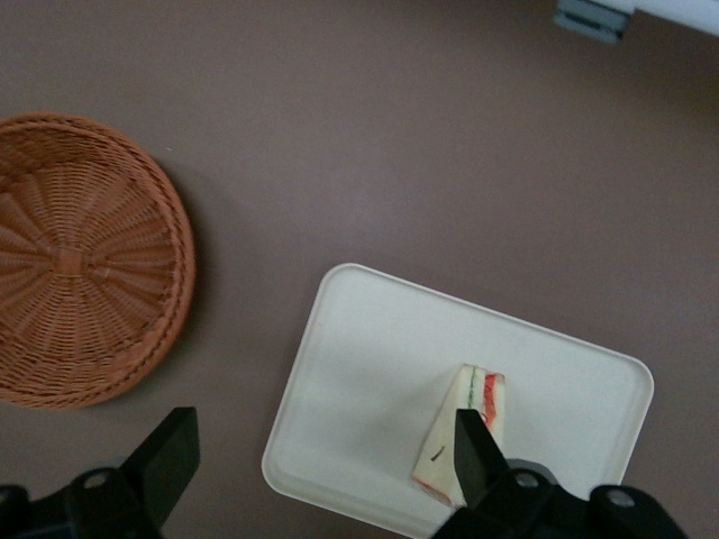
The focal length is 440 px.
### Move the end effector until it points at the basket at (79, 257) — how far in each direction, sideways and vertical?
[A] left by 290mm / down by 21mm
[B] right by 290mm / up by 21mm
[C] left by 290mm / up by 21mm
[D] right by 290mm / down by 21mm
C

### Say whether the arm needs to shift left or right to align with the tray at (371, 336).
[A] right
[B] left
A

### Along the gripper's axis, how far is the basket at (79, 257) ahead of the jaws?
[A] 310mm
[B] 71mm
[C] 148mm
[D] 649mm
A

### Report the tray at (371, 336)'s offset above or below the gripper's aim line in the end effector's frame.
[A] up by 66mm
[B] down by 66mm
B

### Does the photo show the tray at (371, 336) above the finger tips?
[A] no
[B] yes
B

